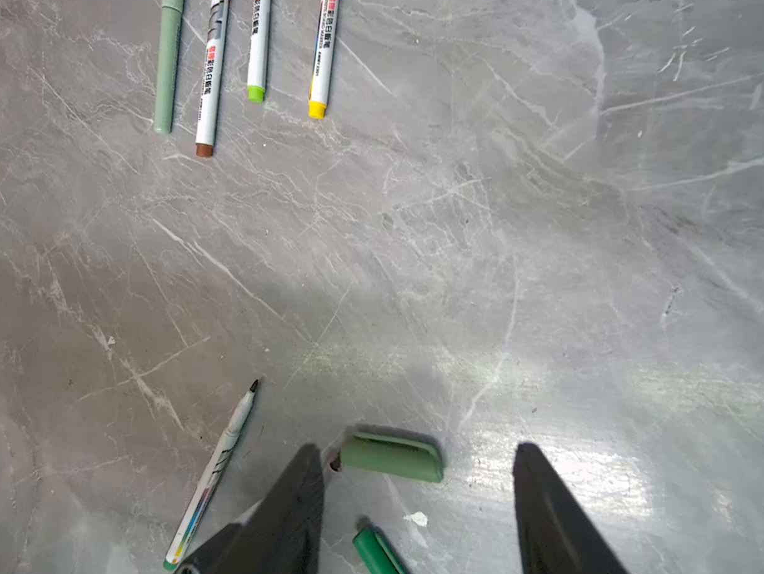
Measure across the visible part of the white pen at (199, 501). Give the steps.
True span: about 13.2 cm
Opposite edges: (168, 569), (255, 381)
Span in the image = sqrt((255 - 168)^2 + (569 - 381)^2) = 207 px
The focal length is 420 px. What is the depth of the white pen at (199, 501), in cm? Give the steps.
Depth = focal length * true span / span in the image = 420 * 13.2 / 207 = 26.8 cm
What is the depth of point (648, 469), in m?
0.199
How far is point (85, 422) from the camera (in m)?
0.316
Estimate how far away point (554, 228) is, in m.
0.216
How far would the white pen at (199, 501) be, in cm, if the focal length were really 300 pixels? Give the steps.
Depth = focal length * true span / span in the image = 300 * 13.2 / 207 = 19.1 cm
